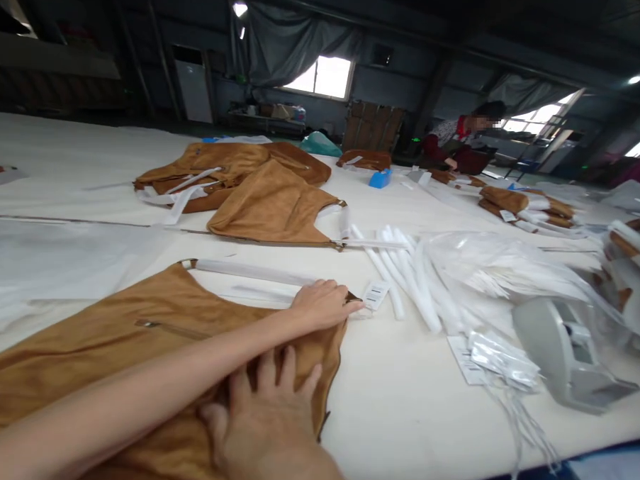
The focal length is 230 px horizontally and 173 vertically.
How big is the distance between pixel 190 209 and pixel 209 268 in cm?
32.2

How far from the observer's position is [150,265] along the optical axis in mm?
527

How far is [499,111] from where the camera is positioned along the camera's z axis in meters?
1.276

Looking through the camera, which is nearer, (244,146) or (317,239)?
(317,239)

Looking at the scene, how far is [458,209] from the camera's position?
0.951 metres

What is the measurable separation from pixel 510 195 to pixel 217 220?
1228 mm

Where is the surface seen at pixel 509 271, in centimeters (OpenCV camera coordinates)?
(42.6, 9.4, 46.0)

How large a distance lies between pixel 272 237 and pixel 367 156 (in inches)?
52.85

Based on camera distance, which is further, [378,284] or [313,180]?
[313,180]

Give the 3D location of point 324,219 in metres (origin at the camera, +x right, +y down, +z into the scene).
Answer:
(0.021, -0.097, 0.792)

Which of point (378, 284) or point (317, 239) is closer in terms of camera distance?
point (378, 284)

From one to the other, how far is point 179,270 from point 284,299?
219 mm

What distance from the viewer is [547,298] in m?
0.405

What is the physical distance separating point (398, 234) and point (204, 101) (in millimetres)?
6228

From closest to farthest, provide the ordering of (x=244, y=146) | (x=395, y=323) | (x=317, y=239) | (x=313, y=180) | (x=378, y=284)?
(x=395, y=323), (x=378, y=284), (x=317, y=239), (x=244, y=146), (x=313, y=180)

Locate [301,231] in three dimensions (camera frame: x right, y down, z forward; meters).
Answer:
(-0.046, -0.033, 0.646)

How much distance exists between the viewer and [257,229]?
1.992 ft

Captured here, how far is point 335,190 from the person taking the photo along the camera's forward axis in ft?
3.430

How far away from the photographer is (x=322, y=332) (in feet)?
1.284

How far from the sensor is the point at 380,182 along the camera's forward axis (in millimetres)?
1180

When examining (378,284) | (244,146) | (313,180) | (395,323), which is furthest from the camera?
(313,180)

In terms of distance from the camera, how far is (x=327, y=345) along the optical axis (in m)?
0.370

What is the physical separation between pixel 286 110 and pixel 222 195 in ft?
18.690
